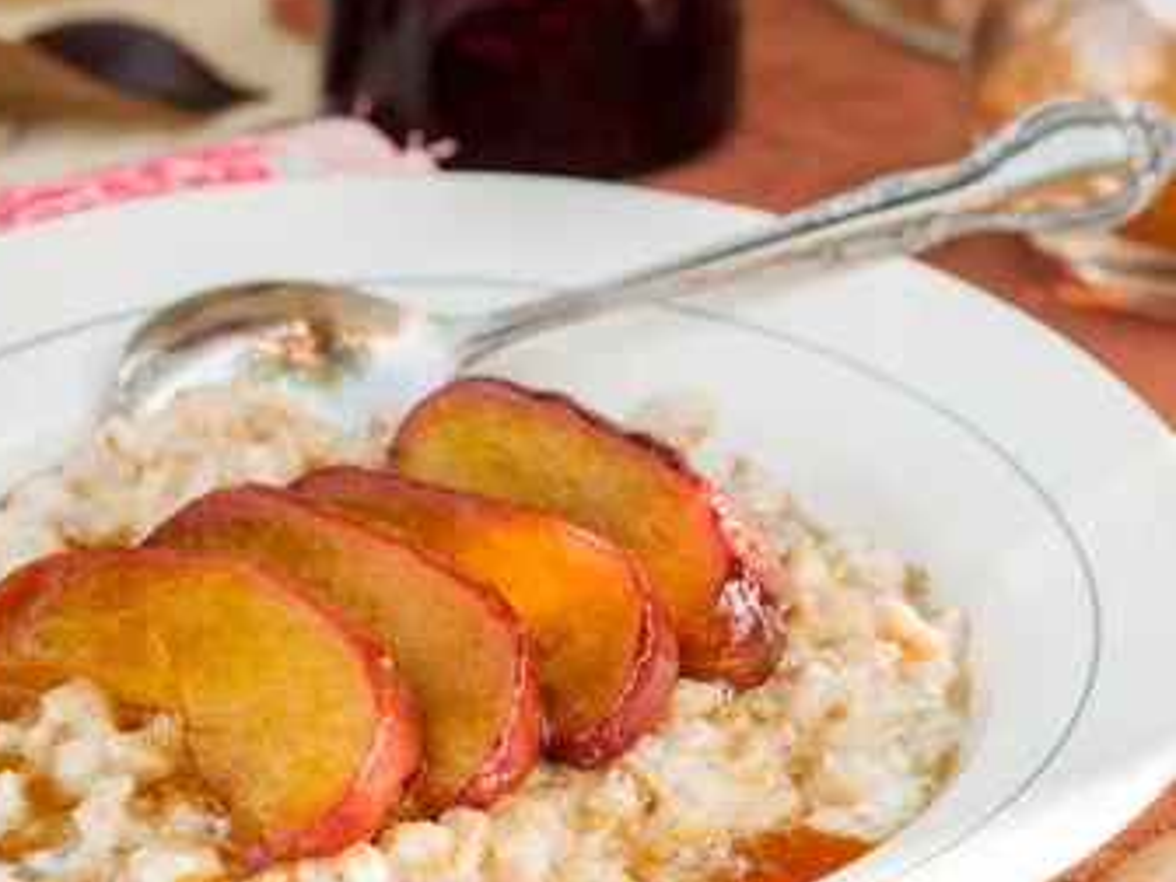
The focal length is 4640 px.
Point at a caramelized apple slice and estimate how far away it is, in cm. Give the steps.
Location: (218, 684)
Endpoints: (5, 579), (407, 778)
Span in pixels = √((407 − 5)² + (778 − 579)²) = 449 px
True span ≈ 5.3 cm
Depth = focal length × true span ÷ span in pixels = 4640 × 5.3 ÷ 449 = 54.8 cm
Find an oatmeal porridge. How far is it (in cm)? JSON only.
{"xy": [463, 859], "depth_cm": 53.9}
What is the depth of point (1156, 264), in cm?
70.9
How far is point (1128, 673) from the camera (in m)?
0.559
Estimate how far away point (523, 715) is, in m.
0.549
